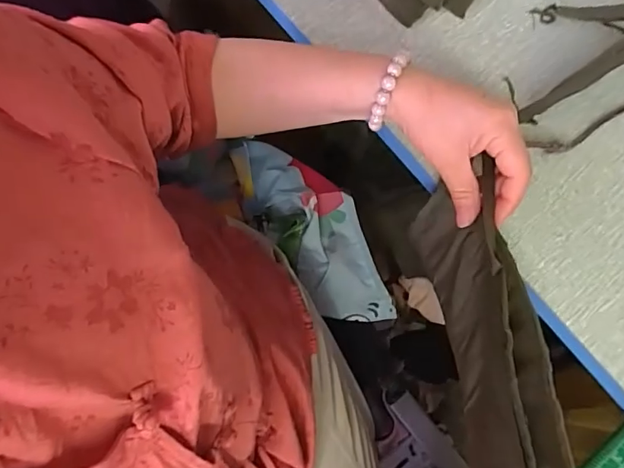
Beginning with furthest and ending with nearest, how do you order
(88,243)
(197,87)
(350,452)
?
(350,452), (197,87), (88,243)

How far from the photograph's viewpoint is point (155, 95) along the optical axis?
11.86 inches

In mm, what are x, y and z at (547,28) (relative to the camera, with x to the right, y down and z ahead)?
(208, -181, 422)

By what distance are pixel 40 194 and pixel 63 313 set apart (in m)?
0.056

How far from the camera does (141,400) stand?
254 mm

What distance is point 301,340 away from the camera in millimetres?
465

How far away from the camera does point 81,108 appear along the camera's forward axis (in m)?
0.229

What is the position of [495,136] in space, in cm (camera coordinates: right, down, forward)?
(12.3, -6.5, 32.0)

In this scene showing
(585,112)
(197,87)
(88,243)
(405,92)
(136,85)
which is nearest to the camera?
(88,243)

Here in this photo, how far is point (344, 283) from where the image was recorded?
0.651 meters

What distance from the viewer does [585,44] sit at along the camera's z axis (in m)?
0.418

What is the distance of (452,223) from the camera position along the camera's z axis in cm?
37.0

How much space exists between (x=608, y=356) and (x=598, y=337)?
15mm

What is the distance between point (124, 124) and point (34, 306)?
0.114 meters

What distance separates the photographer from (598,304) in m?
0.376

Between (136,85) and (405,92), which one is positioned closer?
(136,85)

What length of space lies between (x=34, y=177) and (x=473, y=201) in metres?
0.276

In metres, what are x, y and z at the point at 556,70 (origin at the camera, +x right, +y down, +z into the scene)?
(0.213, -0.142, 0.416)

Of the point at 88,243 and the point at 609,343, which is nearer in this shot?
the point at 88,243

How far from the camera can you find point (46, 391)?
21.6 cm

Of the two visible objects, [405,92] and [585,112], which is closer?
[405,92]

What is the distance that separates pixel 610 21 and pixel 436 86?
0.649 feet

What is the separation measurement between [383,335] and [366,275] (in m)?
0.224
